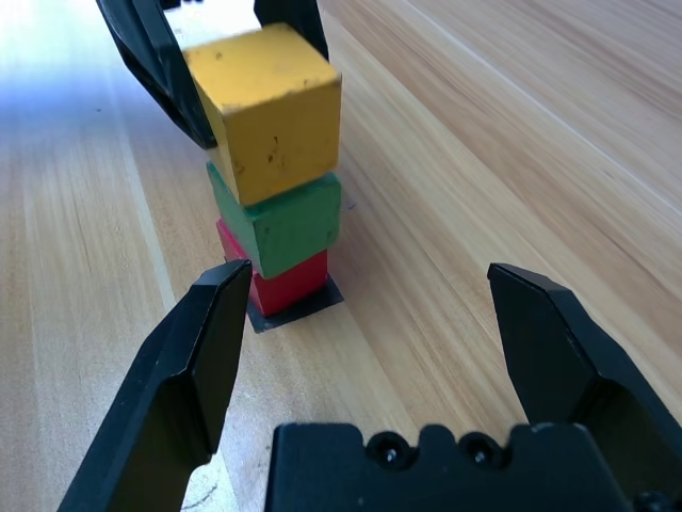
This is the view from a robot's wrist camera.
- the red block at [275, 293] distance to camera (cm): 21.0
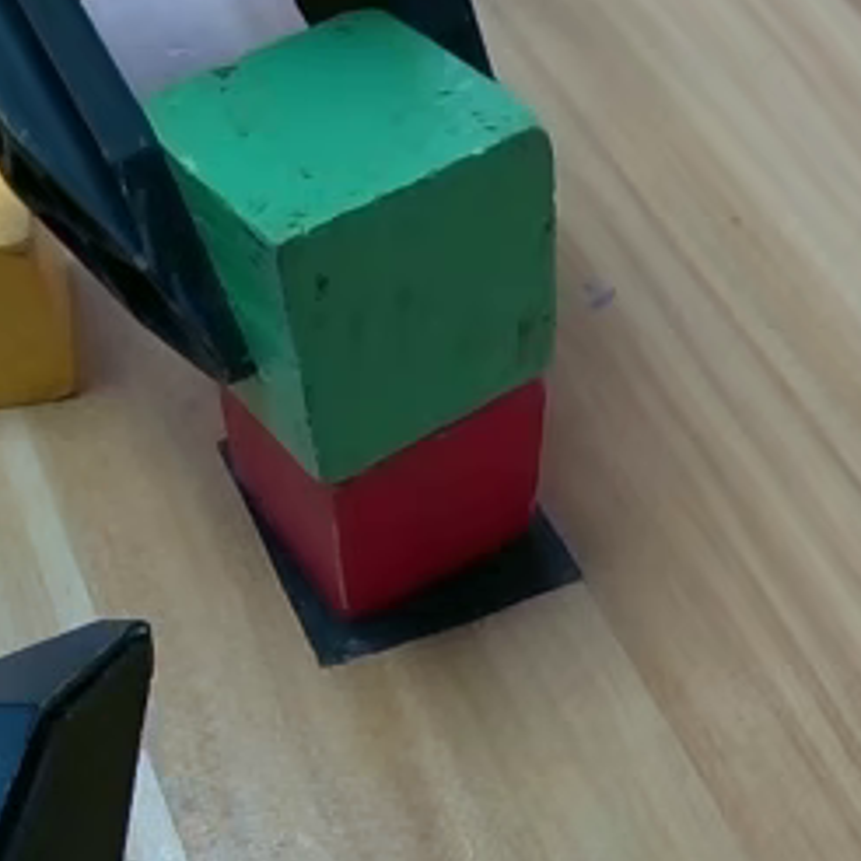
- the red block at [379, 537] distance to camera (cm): 22.7
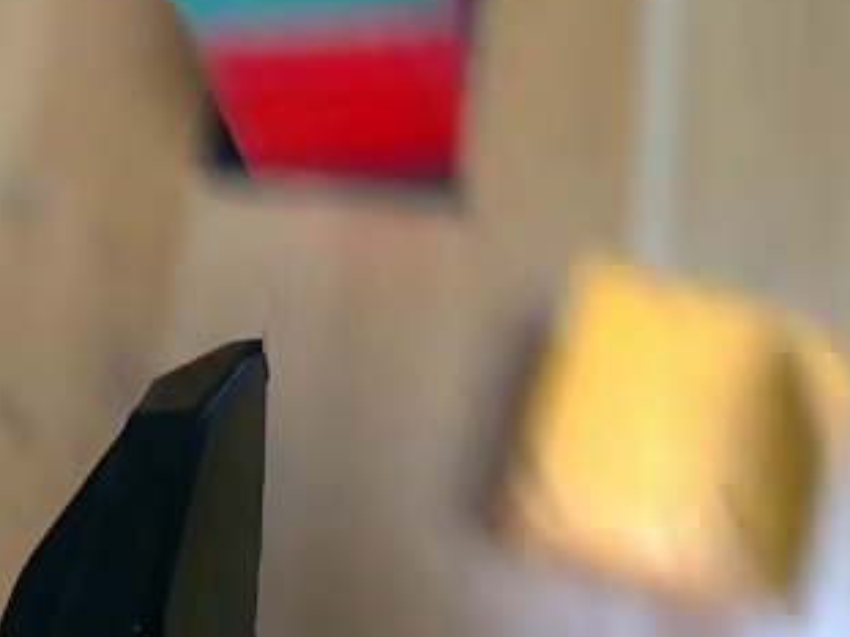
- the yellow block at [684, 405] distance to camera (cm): 15.8
